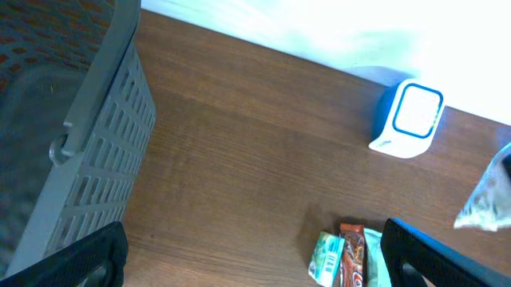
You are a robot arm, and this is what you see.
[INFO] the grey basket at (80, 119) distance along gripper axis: 91 millimeters
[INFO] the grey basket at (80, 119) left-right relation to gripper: left
